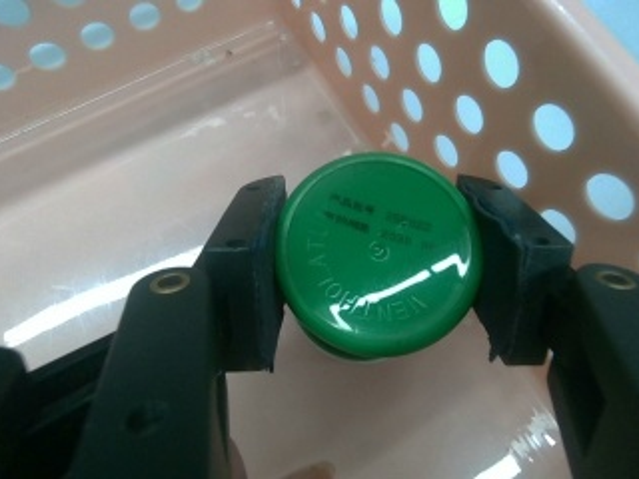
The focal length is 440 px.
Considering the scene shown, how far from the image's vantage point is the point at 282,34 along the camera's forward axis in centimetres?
15.5

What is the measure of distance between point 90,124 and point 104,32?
0.099 ft

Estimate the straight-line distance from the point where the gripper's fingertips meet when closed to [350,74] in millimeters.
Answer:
52

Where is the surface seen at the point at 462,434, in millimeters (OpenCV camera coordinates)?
(41, 55, 120)

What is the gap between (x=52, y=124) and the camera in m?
0.145

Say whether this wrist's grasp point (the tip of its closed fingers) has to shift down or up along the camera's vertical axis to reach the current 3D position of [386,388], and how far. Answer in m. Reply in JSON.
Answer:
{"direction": "down", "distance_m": 0.047}

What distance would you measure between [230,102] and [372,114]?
0.166 feet

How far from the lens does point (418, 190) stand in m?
0.077

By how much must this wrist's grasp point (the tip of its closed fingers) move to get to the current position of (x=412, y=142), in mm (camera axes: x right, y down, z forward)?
(14, -22, 11)

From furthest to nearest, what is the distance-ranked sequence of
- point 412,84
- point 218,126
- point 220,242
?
point 218,126
point 412,84
point 220,242

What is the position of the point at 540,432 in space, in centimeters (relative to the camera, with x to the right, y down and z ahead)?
(6.4, 5.5, 12.0)

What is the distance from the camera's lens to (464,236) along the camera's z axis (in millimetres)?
74

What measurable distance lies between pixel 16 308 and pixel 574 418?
14.4cm

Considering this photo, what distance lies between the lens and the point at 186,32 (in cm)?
14.4

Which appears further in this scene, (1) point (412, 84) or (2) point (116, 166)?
(2) point (116, 166)

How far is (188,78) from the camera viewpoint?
15.1 centimetres

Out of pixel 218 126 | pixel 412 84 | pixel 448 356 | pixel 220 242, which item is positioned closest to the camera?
pixel 220 242

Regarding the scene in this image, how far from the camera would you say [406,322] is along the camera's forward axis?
7.0 cm

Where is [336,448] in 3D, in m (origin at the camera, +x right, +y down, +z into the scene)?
(0.005, 0.058, 0.120)

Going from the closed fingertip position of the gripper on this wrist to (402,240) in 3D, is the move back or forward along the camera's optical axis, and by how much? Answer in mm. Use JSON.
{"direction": "back", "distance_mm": 33}

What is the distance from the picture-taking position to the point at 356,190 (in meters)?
0.078

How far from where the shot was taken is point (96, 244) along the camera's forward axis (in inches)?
5.40

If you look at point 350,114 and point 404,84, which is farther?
point 350,114

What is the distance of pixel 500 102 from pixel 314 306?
0.172ft

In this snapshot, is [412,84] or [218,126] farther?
[218,126]
